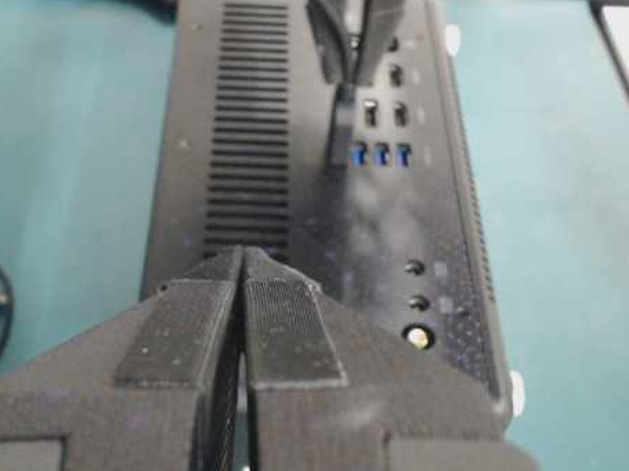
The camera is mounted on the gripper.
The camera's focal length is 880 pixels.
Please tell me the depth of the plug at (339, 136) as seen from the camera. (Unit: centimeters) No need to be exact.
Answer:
33 cm
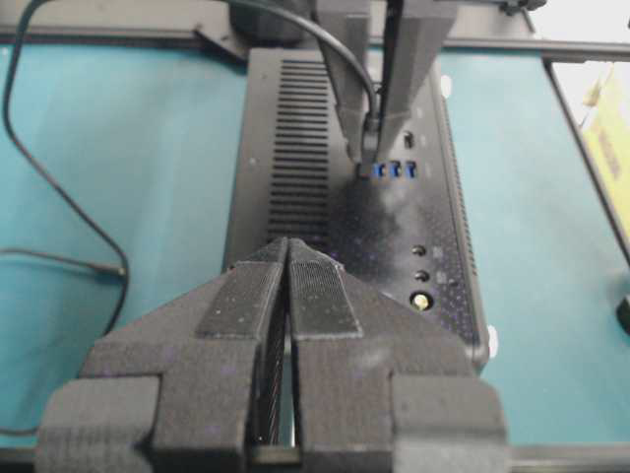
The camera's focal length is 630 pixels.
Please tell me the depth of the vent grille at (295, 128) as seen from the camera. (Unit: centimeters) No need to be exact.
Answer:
36 cm
